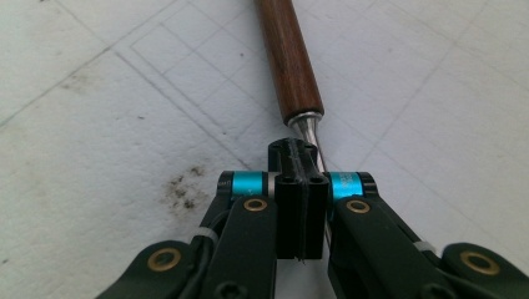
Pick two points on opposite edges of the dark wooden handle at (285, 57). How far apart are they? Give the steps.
Actual size ≈ 1.7 cm
Edges: (269, 62), (306, 52)
Size in the image = sqrt((306 - 269)^2 + (62 - 52)^2) = 38 px
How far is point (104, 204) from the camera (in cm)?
10.4
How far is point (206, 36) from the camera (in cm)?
13.4
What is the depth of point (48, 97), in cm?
11.8
